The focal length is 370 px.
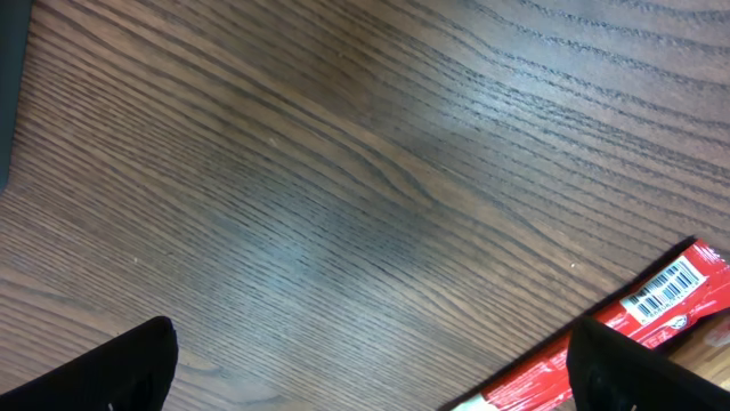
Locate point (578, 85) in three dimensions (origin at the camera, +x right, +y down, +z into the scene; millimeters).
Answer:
(84, -48, 145)

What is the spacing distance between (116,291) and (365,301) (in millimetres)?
136

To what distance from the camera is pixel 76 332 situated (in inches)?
8.39

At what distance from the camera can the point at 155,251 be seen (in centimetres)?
18.9

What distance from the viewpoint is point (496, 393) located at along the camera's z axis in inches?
7.64

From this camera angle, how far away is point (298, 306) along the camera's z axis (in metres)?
0.194

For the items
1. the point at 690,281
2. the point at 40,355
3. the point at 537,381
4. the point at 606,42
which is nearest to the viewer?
the point at 606,42

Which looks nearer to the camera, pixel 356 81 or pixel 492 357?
pixel 356 81

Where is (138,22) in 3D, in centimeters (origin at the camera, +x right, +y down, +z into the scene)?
(-9.3, -7.6, 15.0)

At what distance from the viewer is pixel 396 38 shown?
0.476 feet

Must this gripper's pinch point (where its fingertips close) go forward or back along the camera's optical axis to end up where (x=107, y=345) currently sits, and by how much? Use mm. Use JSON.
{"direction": "back", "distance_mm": 19}

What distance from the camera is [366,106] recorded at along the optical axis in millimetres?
155

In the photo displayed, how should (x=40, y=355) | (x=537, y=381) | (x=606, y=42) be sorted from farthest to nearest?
(x=40, y=355) > (x=537, y=381) > (x=606, y=42)

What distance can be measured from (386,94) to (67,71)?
13.9 cm

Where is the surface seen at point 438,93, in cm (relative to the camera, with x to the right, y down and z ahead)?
(2.9, -4.6, 15.1)

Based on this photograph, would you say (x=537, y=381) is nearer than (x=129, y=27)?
No

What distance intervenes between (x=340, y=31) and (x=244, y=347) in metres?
0.170

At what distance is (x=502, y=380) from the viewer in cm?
19.5

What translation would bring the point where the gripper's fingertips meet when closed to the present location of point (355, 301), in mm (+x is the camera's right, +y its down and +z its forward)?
(-5, 15, 95)

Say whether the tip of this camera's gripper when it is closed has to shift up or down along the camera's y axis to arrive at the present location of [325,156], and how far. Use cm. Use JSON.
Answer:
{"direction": "up", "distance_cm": 5.6}

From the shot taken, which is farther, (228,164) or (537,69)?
(228,164)

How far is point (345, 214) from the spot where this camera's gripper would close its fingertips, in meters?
0.084

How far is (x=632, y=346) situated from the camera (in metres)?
0.074

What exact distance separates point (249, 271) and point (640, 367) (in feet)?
0.536

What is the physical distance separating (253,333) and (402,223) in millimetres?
104

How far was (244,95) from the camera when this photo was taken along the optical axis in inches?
6.19

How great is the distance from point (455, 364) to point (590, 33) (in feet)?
0.545
